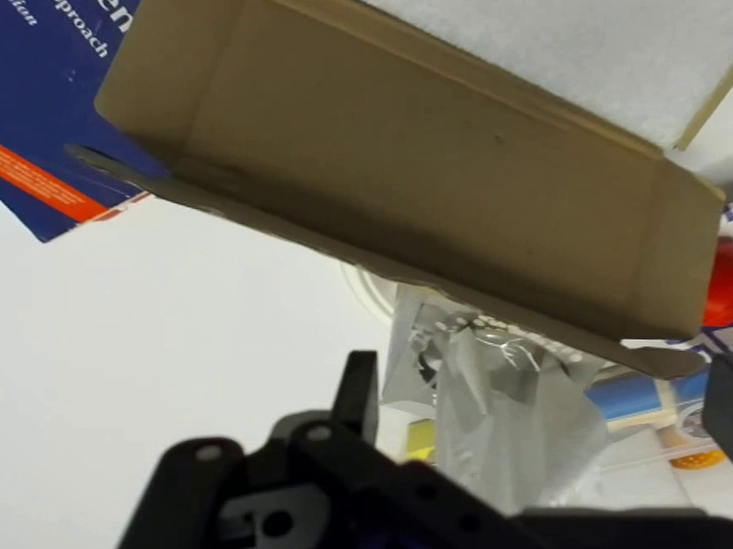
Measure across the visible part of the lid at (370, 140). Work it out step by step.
Actual size: about 32.3 cm
Opposite edges: (118, 48), (711, 264)
Size in the image = sqrt((711 - 118)^2 + (264 - 48)^2) = 631 px
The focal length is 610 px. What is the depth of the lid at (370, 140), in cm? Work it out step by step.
Depth = focal length * actual size / size in the image = 610 * 32.3 / 631 = 31.2 cm
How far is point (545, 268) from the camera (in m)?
0.326
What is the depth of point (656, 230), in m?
0.345
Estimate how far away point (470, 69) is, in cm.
32.6
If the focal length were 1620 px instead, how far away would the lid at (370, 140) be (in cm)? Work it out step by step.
Depth = focal length * actual size / size in the image = 1620 * 32.3 / 631 = 82.9 cm
